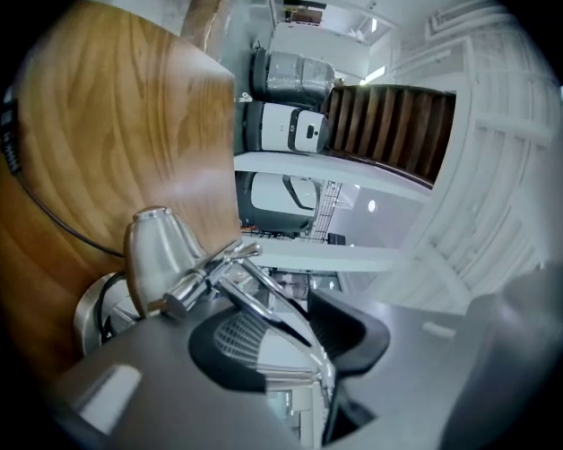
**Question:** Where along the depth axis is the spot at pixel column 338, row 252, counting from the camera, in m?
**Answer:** 1.43 metres

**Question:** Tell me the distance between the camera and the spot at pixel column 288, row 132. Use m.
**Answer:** 1.43 metres

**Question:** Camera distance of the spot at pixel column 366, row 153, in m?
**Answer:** 1.75 metres

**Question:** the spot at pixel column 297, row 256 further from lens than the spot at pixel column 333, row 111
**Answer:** Nope

